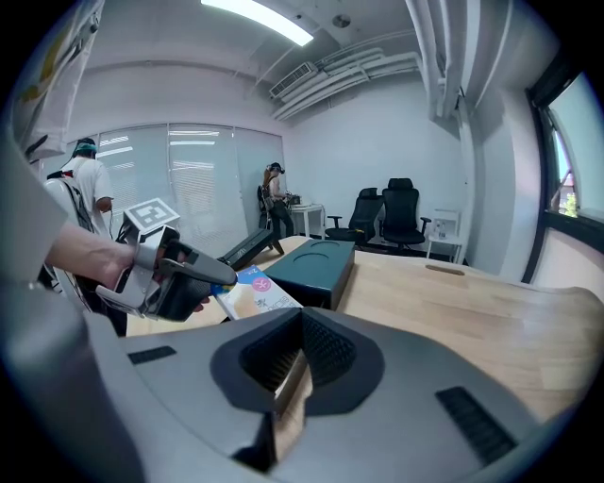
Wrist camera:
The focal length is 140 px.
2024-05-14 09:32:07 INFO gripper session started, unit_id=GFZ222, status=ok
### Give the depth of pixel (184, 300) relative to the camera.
approximately 0.15 meters

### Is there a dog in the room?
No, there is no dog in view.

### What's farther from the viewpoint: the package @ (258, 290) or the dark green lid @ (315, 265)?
the dark green lid

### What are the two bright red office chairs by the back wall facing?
The office chairs are black, not red.

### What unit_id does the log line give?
GFZ222

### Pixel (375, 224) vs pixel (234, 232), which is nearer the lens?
pixel (375, 224)

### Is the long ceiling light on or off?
The ceiling light is on.

